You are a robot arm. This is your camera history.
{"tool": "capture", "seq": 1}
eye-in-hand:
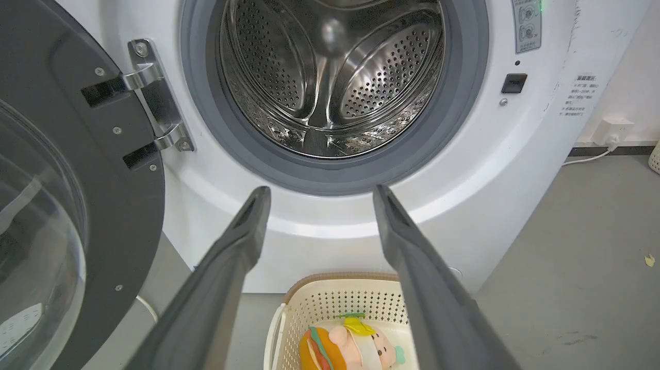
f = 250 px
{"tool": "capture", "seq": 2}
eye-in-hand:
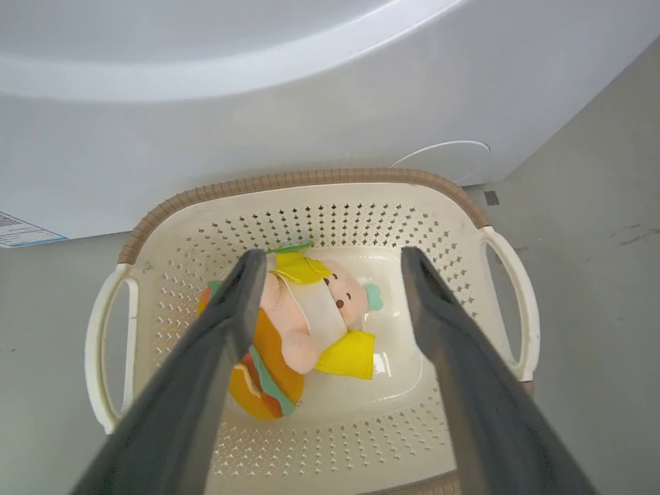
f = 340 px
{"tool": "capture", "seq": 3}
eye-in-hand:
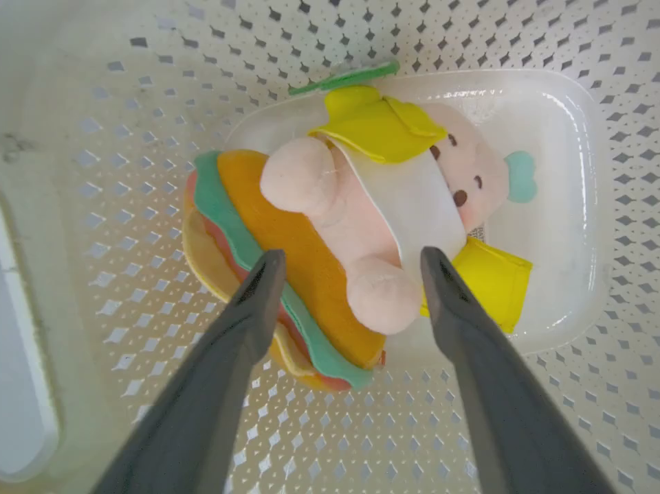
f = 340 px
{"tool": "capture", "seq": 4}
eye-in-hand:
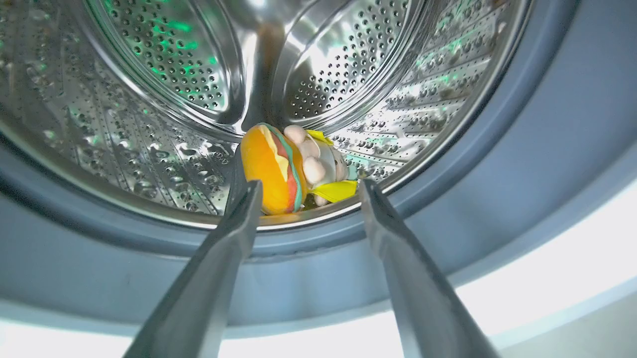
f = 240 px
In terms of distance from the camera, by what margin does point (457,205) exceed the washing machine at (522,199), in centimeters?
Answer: 2.9
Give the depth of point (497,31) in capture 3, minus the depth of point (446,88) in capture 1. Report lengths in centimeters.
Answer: -15.0
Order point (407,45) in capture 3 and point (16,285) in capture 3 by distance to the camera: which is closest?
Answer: point (16,285) in capture 3
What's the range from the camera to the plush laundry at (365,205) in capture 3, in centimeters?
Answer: 15.4
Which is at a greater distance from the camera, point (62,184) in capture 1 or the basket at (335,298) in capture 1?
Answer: basket at (335,298) in capture 1
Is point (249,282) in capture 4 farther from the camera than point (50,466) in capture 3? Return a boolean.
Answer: true
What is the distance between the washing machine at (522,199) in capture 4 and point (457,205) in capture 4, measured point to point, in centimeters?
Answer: 3.5
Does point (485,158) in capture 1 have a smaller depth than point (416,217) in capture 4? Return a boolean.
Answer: false
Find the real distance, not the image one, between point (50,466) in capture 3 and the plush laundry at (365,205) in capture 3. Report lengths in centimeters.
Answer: 14.9
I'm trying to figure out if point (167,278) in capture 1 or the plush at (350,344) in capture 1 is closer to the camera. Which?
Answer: plush at (350,344) in capture 1
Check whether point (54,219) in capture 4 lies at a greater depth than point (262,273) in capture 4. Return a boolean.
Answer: false
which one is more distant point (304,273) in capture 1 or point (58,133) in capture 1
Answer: point (304,273) in capture 1
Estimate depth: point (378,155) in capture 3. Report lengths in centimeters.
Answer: 14.6
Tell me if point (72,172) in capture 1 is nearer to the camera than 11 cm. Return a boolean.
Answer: false
